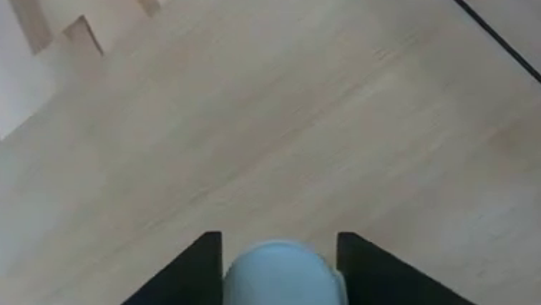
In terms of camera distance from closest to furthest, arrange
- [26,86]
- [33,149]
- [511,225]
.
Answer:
1. [511,225]
2. [33,149]
3. [26,86]

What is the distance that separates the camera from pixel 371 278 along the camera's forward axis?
0.272ft

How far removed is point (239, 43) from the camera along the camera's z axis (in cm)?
19.0

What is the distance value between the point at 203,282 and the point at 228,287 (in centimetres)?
2.0

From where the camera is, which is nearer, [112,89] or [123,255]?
[123,255]

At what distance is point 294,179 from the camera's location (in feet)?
0.55

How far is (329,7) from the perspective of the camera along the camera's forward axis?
181mm

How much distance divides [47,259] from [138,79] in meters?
0.09

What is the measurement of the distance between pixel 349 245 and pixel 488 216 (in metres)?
0.07

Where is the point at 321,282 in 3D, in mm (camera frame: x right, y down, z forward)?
(10, 26, 93)

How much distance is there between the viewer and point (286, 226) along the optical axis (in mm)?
162

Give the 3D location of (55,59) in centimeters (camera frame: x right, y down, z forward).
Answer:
(-13.5, -5.8, 28.3)

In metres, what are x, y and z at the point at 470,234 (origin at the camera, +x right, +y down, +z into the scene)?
(0.061, 0.025, 0.144)

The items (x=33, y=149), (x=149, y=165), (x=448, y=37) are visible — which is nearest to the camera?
(x=448, y=37)

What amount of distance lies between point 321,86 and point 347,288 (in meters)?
0.09

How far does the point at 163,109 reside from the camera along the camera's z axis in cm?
19.2

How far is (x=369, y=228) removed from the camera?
0.505 feet

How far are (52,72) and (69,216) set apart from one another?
0.421ft

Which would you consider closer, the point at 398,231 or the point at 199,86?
the point at 398,231

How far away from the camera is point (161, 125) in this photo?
0.624ft

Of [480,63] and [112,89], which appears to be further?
[112,89]

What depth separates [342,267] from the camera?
9.8cm
